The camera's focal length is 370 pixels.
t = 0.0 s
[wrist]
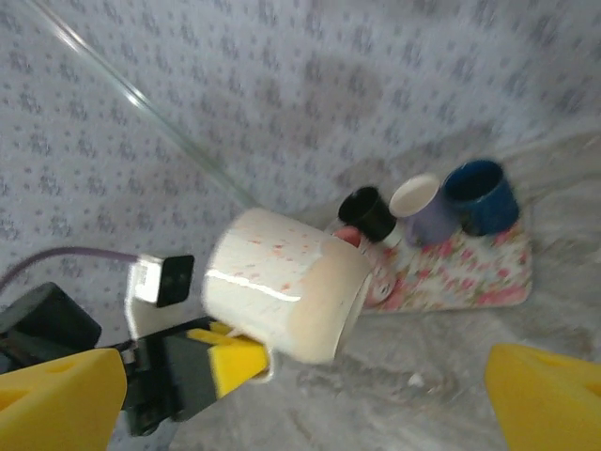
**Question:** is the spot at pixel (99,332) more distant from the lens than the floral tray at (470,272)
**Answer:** nope

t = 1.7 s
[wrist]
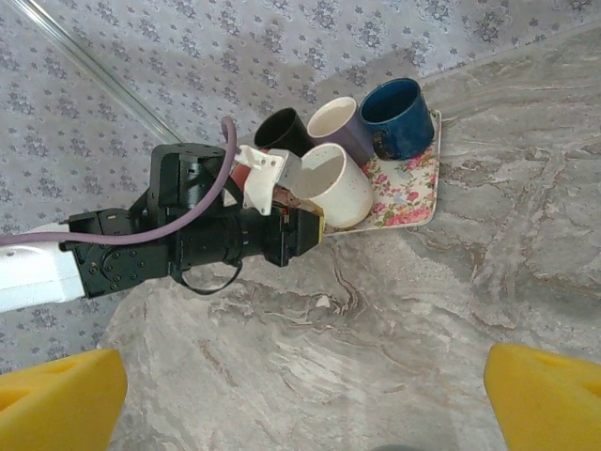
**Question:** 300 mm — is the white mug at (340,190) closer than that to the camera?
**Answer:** nope

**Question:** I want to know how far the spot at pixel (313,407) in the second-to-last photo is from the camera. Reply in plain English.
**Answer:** Depth: 577 mm.

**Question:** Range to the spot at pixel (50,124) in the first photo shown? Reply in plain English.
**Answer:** Roughly 765 mm from the viewpoint.

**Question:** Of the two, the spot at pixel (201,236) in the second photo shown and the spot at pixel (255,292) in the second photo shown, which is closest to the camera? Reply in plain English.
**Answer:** I'd say the spot at pixel (201,236) in the second photo shown.

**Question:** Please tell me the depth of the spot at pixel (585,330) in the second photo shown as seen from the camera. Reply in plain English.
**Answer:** It's about 319 mm away.

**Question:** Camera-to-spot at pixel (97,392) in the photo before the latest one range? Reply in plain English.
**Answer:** 83 mm, roughly.

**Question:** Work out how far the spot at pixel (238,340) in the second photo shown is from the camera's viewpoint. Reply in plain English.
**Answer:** The spot at pixel (238,340) in the second photo shown sits about 538 mm away.

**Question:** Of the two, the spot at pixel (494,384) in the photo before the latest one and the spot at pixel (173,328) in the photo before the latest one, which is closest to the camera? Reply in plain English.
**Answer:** I'd say the spot at pixel (494,384) in the photo before the latest one.

